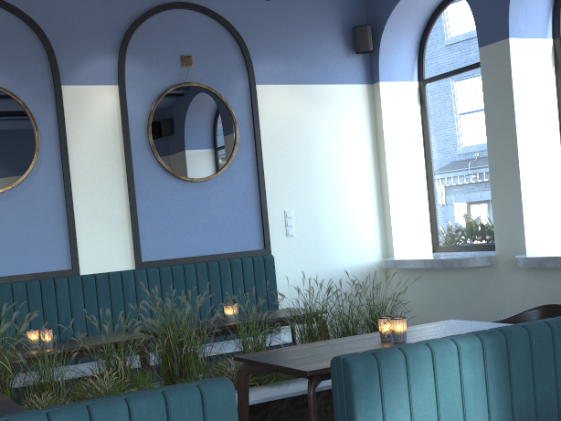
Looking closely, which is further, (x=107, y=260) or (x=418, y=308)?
(x=418, y=308)

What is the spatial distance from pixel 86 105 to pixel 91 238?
1084 mm

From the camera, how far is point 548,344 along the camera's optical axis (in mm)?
2957

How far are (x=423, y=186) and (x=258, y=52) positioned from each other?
212 centimetres

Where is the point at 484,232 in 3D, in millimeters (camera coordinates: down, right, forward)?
(206, 1846, 7556)

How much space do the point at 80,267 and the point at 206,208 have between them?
4.03 ft

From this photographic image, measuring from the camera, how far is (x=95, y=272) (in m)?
6.47

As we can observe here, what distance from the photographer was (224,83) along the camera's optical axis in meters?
7.19

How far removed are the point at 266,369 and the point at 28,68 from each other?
3.56 meters

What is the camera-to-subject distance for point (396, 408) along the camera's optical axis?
260 centimetres

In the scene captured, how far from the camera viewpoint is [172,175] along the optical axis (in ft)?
22.5

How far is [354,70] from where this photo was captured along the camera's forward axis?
7921mm

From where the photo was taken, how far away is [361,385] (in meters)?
2.54

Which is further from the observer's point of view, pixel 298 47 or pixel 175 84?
pixel 298 47

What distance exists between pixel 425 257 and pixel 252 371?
355 centimetres

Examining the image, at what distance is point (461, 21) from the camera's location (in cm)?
766

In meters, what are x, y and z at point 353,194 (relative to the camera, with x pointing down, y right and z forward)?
(-0.14, 0.68, 7.82)

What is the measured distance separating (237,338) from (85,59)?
105 inches

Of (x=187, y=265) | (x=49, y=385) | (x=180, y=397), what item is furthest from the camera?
(x=187, y=265)

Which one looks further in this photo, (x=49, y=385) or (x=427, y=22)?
(x=427, y=22)

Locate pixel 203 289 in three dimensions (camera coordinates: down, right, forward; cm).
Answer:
(67, -66, 687)

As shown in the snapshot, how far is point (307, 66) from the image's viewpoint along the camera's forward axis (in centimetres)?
765

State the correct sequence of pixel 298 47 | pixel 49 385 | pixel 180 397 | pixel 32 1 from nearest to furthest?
pixel 180 397 < pixel 49 385 < pixel 32 1 < pixel 298 47
